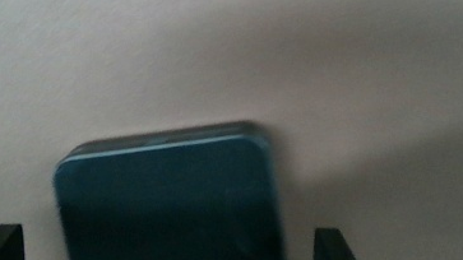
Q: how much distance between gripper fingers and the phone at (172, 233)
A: Roughly 0.6 cm
